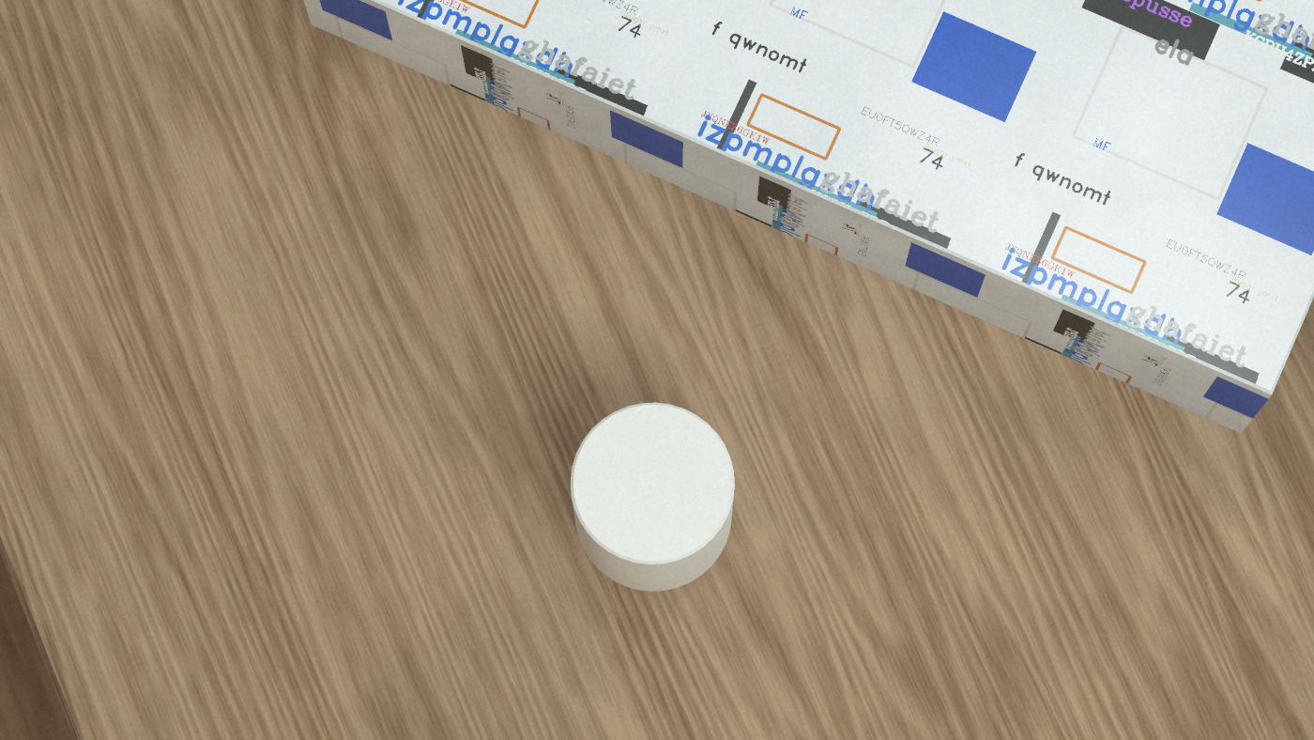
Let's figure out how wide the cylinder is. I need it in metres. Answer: 0.044 m
